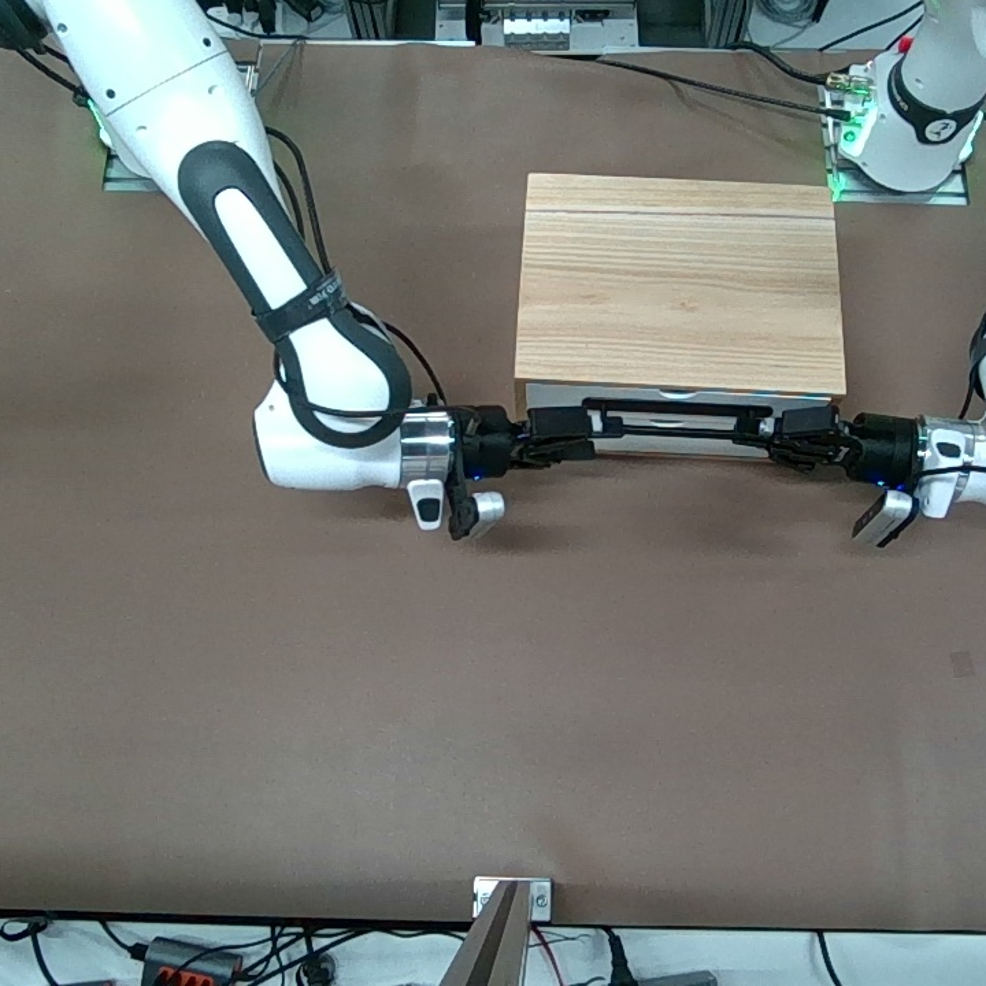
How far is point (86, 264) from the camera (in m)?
1.23
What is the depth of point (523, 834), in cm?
99.0
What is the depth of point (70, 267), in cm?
123.0
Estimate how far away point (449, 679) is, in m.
1.05
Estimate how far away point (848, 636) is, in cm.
105.7
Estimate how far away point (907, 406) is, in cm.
115.5
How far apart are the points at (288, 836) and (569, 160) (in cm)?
95.7
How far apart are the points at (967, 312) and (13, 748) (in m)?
1.30
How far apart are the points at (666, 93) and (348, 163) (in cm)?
47.5
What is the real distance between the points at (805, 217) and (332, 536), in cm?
66.7
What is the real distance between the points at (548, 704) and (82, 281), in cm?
84.9
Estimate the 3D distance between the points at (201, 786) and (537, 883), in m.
0.39
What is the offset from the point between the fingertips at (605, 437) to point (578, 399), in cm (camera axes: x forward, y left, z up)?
1.9, 2.8, 4.3
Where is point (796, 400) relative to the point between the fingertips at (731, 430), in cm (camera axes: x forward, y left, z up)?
-3.0, -6.1, 3.0
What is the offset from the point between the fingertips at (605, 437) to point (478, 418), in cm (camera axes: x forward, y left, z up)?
-6.9, 13.2, 1.5
